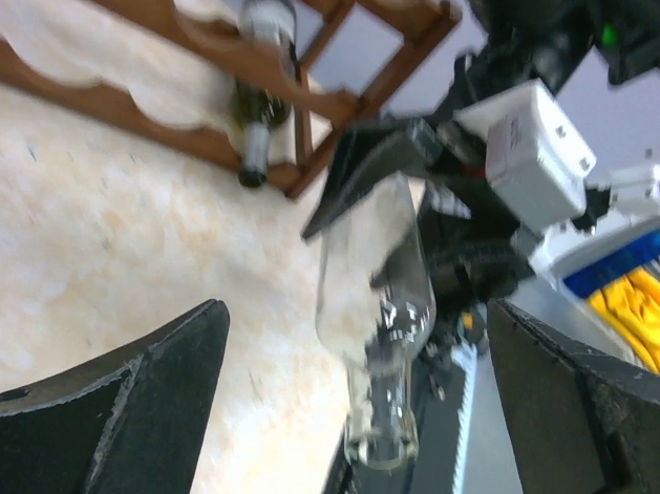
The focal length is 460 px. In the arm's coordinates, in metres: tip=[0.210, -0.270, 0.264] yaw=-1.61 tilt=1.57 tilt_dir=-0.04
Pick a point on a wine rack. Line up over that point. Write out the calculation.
Wine rack: at (424, 20)
Spot straight below the gripper: (159, 477)
Offset right in the picture ≈ 0.068 m
Offset up in the picture ≈ 0.308 m
Picture right, in the arm's axes = (cos(yaw), sin(yaw)) = (cos(-1.61), sin(-1.61)) = (-0.039, -0.999)
Picture up, in the arm's axes = (-sin(yaw), cos(yaw)) = (0.999, -0.039)
Move = offset right × picture right + offset up × picture up = 0.068 × (-0.039, -0.999) + 0.308 × (0.999, -0.039) = (0.305, -0.080) m
New position = tip + move = (0.210, -0.270) + (0.305, -0.080) = (0.515, -0.350) m
Distance to move = √(0.305² + (-0.080)²) = 0.315 m
Lined up before moving (within 0.02 m)? 0.315 ≥ 0.02, so no
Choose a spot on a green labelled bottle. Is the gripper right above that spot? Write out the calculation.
Green labelled bottle: at (260, 110)
Spot straight below the gripper: (159, 477)
Offset right in the picture ≈ -0.005 m (as if seen from straight overhead; perspective puts the point's pixel right of the landing spot)
Offset up in the picture ≈ 0.361 m
Picture right, in the arm's axes = (cos(yaw), sin(yaw)) = (cos(-1.61), sin(-1.61)) = (-0.039, -0.999)
Picture up, in the arm's axes = (-sin(yaw), cos(yaw)) = (0.999, -0.039)
Move = offset right × picture right + offset up × picture up = -0.005 × (-0.039, -0.999) + 0.361 × (0.999, -0.039) = (0.361, -0.009) m
New position = tip + move = (0.210, -0.270) + (0.361, -0.009) = (0.571, -0.279) m
Distance to move = √(0.361² + (-0.009)²) = 0.361 m
Lined up (within 0.02 m)? 0.361 ≥ 0.02, so no
